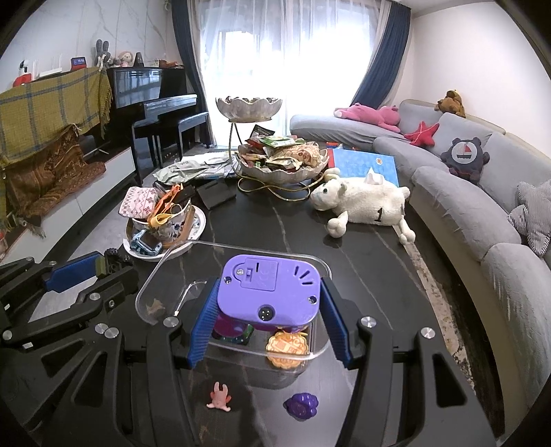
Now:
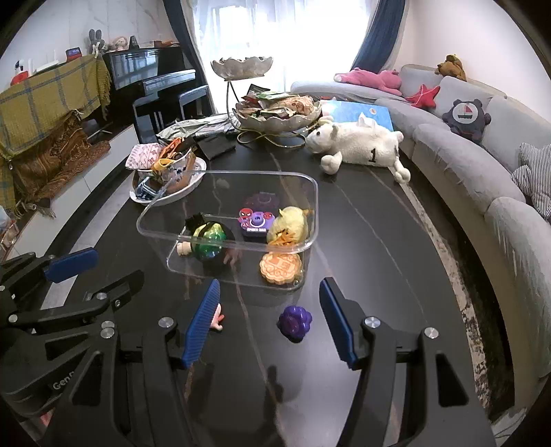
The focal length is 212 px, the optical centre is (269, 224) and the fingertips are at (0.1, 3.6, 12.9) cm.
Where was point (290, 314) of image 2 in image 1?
[298, 402]
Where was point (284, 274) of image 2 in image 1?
[291, 360]
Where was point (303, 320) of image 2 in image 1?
[310, 407]
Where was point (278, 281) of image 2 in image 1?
[285, 367]
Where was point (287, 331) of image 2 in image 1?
[294, 413]
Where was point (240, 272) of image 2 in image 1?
[246, 356]
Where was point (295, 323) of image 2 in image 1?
[302, 409]
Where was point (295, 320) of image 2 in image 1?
[303, 407]
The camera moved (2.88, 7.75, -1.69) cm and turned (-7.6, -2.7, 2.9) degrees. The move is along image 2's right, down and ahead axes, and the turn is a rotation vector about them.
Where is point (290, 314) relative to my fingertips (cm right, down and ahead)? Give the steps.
Match in image 1: (298, 402)
Lens distortion: too large to triangulate
Depth by eye ≈ 21.8 cm
Right of the camera ≈ 2.3 cm
Down from the camera ≈ 10.0 cm
Offset = (right, down, depth) − fingertips = (2.3, 10.0, 21.8) − (0.1, 3.6, 12.9) = (2.2, 6.4, 8.9) cm
Would the fingertips close on that exact spot? no
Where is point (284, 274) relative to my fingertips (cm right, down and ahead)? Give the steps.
Match in image 1: (291, 360)
Lens distortion: too large to triangulate
Depth by eye ≈ 27.1 cm
Right of the camera ≈ 1.9 cm
Down from the camera ≈ 6.6 cm
Offset = (right, down, depth) − fingertips = (1.9, 6.6, 27.1) − (0.1, 3.6, 12.9) = (1.8, 3.0, 14.2) cm
Would the fingertips close on that exact spot? no
